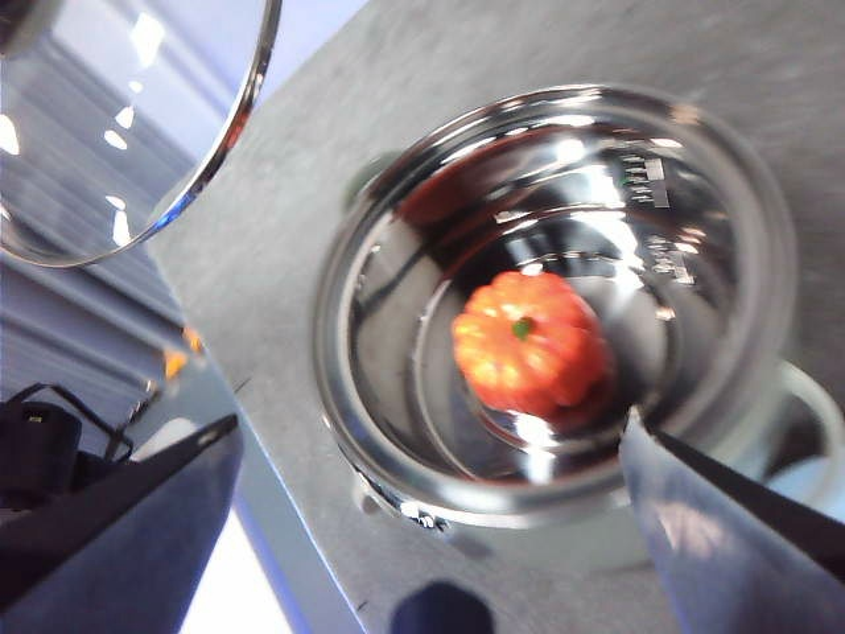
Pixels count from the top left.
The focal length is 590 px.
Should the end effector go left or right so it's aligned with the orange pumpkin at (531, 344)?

right

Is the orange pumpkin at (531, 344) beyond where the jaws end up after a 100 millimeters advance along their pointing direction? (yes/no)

yes

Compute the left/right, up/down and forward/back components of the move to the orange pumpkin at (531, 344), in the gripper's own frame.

right by 50 millimeters / down by 50 millimeters / forward by 160 millimeters

